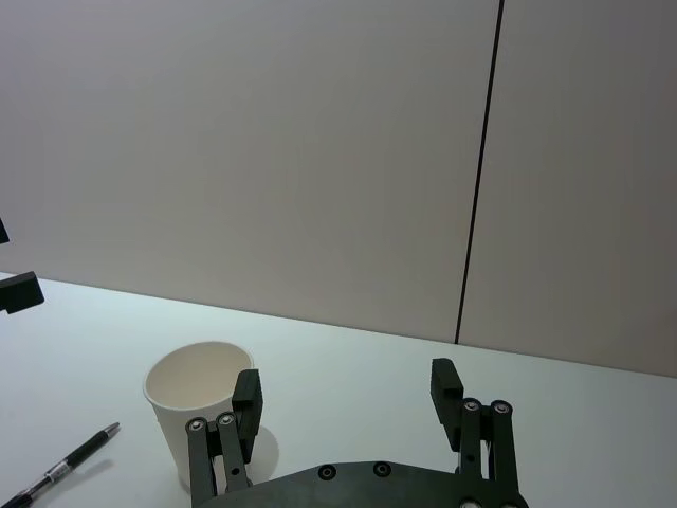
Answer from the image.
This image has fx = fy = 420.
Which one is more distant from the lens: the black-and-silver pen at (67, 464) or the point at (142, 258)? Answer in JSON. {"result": "point at (142, 258)"}
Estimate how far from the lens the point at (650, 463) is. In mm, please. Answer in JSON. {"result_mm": 412}
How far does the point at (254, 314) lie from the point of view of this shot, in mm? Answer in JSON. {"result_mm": 640}
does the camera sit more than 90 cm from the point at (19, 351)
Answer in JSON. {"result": false}
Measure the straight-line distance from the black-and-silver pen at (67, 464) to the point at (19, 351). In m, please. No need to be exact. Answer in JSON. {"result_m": 0.25}
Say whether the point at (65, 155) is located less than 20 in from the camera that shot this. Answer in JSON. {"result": false}
